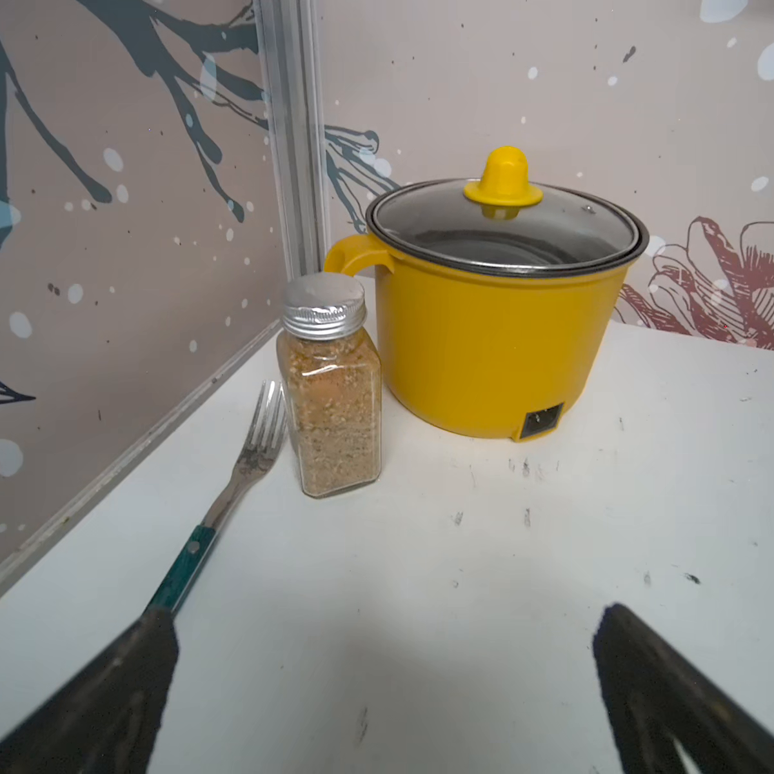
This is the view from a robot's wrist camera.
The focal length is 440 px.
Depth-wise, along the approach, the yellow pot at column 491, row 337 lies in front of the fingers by 6.5 inches.
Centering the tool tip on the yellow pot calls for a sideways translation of 2.4 inches right.
